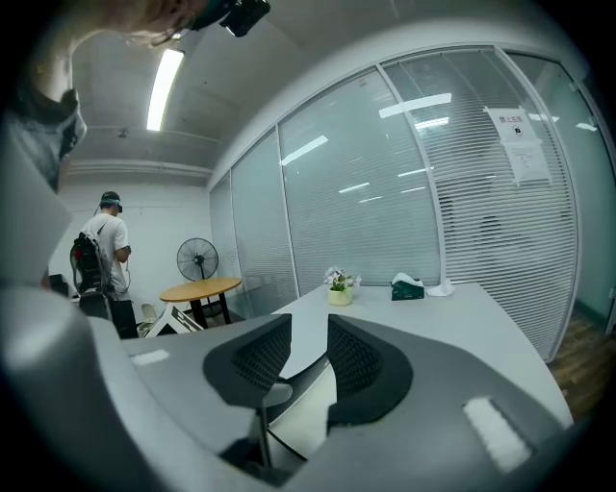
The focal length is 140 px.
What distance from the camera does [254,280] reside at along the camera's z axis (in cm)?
168.3

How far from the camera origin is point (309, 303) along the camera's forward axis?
0.766m

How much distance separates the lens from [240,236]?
178.2 centimetres

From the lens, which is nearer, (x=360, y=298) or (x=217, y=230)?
(x=360, y=298)

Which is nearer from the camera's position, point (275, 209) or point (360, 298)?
point (360, 298)

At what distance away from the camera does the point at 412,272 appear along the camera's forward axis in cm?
71.3

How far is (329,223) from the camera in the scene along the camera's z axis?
100.4 cm

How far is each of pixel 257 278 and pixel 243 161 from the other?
1479 mm

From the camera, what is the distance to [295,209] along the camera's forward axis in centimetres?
117.2

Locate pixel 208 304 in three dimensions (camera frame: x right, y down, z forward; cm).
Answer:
(-206.3, 120.3, 247.3)

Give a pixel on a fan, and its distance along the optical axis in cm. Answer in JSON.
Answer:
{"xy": [197, 260], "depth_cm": 215.8}

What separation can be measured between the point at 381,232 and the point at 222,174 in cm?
238.7

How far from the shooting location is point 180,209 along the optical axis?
2.117 metres

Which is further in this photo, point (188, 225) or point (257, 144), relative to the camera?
point (188, 225)

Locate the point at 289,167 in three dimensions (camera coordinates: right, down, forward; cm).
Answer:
(-18.3, -67.3, 117.0)

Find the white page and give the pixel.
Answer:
(315, 416)

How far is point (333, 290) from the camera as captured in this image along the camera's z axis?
712 millimetres

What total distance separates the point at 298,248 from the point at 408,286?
84.2 cm

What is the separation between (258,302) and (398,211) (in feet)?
5.800

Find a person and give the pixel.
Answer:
[105,253]
